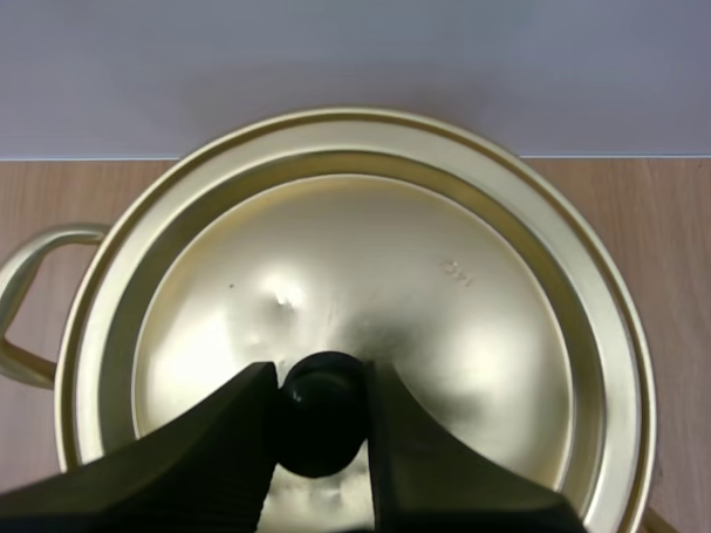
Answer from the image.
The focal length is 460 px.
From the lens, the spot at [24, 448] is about 20.2 centimetres away.
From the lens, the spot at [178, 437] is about 7.9 centimetres away.
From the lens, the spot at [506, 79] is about 15.9 centimetres away.
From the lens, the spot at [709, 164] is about 17.2 centimetres away.
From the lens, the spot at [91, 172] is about 20.9 centimetres away.
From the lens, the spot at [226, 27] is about 14.3 centimetres away.
